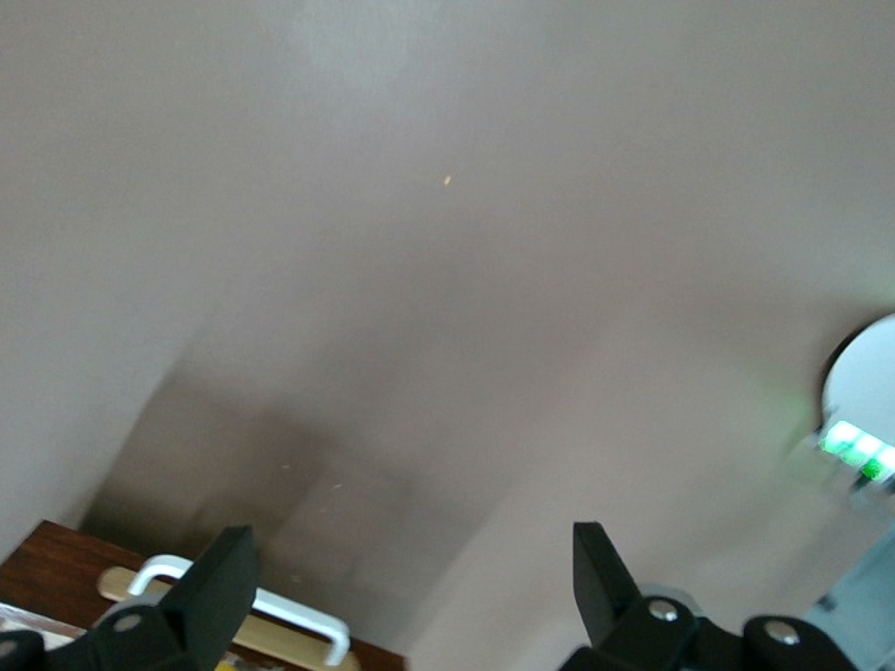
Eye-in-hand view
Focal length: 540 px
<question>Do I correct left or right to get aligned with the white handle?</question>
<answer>left</answer>
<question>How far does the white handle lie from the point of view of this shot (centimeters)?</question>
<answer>~38.2 centimeters</answer>
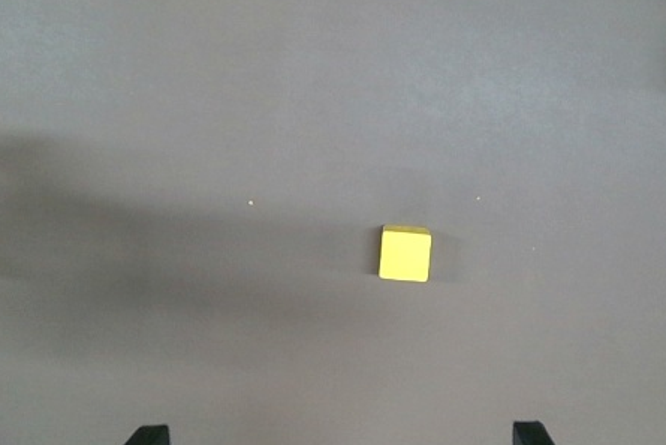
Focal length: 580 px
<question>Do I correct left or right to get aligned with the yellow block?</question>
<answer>right</answer>
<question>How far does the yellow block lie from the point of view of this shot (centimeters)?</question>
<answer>~59.0 centimeters</answer>
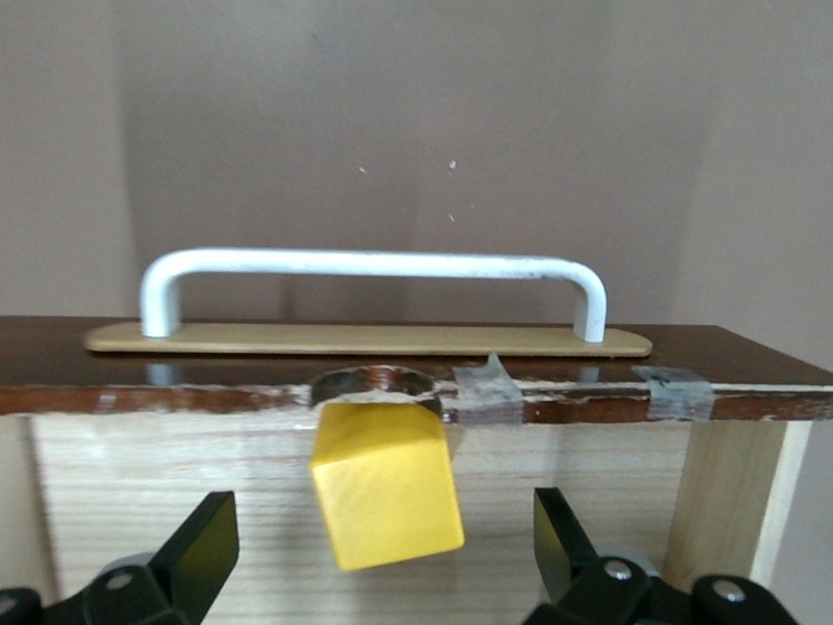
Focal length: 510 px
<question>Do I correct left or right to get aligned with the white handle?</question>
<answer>left</answer>
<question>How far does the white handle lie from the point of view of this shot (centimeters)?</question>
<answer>~16.9 centimeters</answer>
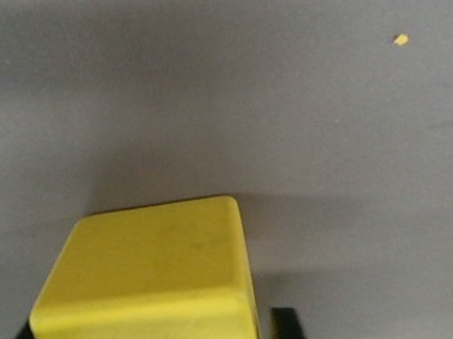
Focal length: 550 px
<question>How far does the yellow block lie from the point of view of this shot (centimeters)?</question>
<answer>~11.7 centimeters</answer>
